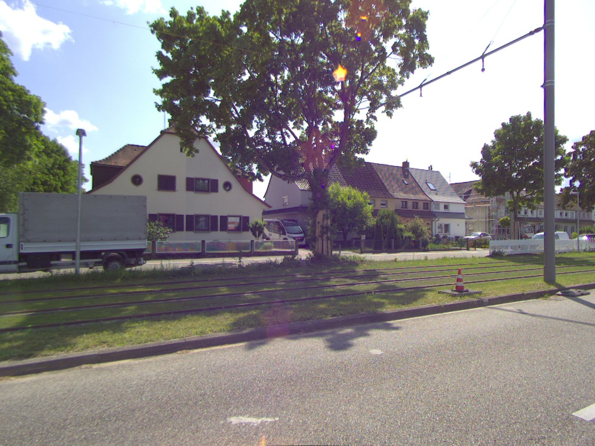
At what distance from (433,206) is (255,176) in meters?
31.4

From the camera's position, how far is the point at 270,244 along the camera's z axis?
95.7 feet

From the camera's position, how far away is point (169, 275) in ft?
40.2

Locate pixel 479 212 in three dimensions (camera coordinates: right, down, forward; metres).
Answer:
(27.01, -1.50, 53.26)

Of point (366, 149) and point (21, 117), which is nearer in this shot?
point (21, 117)

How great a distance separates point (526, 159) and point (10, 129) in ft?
97.5

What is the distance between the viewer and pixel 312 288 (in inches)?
379

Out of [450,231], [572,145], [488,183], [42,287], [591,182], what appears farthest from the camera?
[450,231]

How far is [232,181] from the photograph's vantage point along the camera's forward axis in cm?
2992

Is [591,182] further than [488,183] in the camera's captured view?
Yes

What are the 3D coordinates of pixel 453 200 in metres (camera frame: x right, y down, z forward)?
(21.23, -2.92, 48.94)

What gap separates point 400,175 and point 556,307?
42507 millimetres

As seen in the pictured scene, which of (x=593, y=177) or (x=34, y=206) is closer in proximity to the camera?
(x=34, y=206)

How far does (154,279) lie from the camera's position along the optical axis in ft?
37.6

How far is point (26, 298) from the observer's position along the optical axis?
27.6ft

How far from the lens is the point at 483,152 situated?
26221 mm

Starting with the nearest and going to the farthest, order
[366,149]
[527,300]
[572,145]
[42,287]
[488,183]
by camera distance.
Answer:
[527,300]
[42,287]
[366,149]
[488,183]
[572,145]

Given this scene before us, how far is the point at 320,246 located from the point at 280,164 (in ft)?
13.9

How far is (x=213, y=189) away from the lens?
29133 millimetres

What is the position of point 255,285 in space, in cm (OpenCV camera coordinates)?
(-115, 167, 1010)

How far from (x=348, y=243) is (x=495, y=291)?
27726mm

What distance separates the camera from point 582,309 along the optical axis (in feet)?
22.5

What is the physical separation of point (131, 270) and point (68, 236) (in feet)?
8.72
